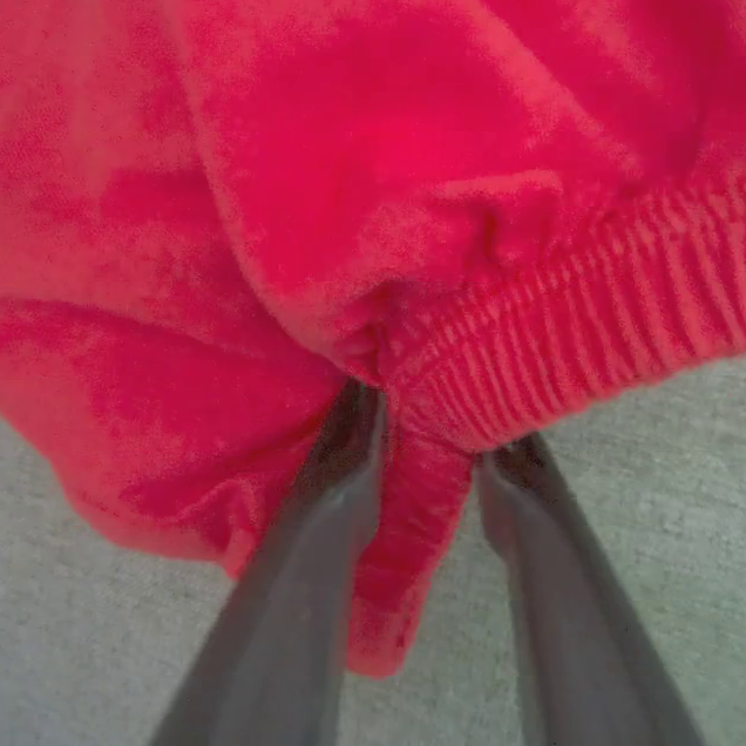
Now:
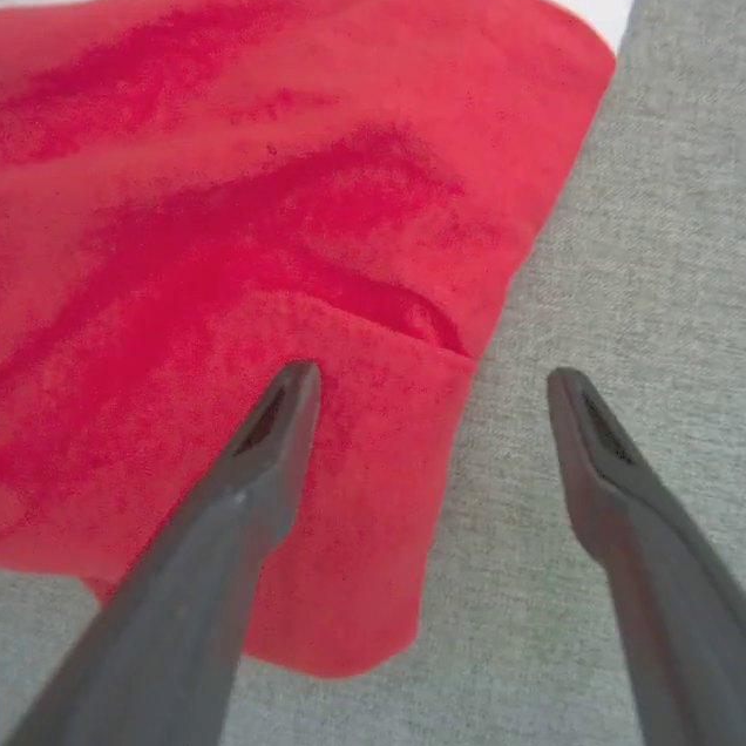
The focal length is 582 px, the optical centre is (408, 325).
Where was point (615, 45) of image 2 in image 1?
out of view
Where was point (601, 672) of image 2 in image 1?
out of view
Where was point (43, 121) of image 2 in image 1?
out of view
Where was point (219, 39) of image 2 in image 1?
out of view
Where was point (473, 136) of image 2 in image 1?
out of view
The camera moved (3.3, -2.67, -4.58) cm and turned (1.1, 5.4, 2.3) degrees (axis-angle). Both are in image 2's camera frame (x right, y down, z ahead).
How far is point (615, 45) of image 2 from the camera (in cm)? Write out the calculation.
Same point in image 1: out of view, so can't triangulate
Estimated depth: about 13.7 cm
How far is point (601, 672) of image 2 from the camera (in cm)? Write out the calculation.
Same point in image 1: out of view, so can't triangulate
Estimated depth: about 13.5 cm
